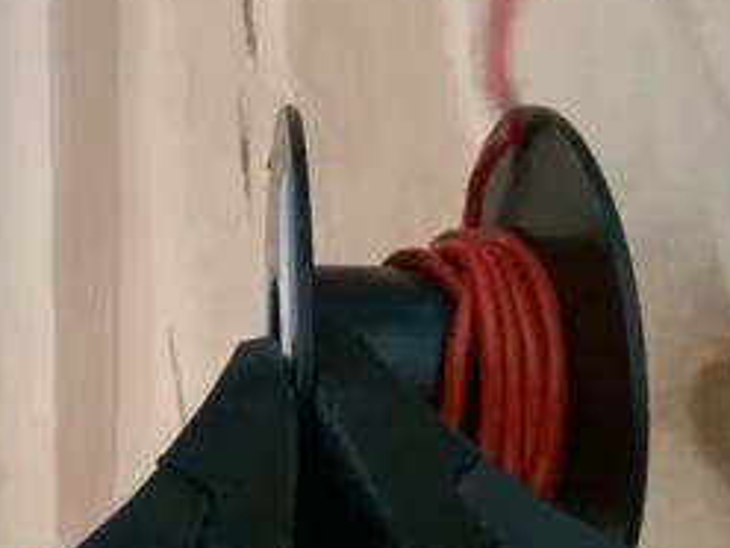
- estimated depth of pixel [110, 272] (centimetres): 26.0
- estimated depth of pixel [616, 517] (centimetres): 11.0
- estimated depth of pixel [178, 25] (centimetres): 26.1
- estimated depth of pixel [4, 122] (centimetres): 29.4
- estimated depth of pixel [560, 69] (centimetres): 20.4
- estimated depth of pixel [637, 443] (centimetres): 11.0
